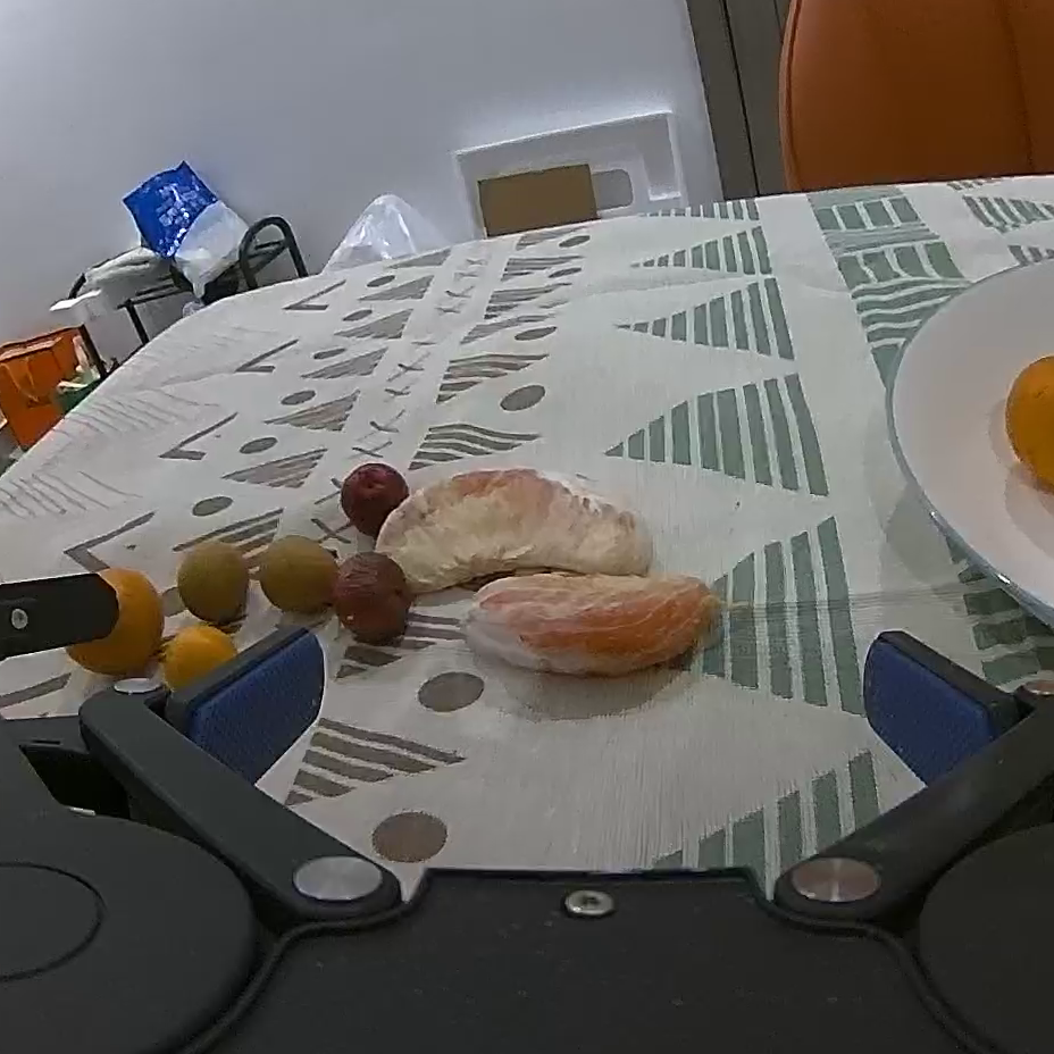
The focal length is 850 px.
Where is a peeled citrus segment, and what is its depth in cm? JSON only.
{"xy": [542, 622], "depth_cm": 21.9}
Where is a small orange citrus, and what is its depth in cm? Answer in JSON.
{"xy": [119, 653], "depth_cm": 24.5}
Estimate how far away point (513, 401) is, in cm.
35.9
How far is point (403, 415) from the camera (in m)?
0.372
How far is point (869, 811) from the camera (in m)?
0.170
